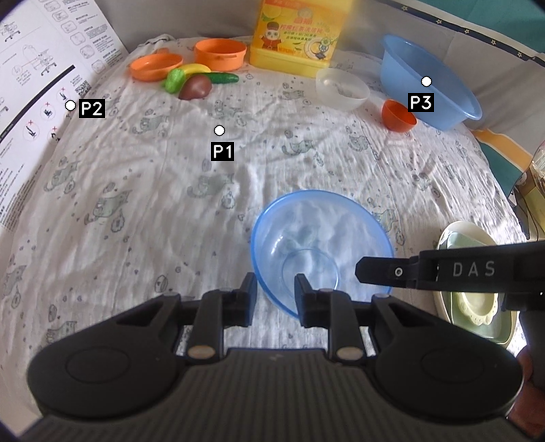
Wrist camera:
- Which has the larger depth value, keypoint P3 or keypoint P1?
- keypoint P3
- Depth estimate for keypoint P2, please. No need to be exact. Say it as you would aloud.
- twenty-nine centimetres
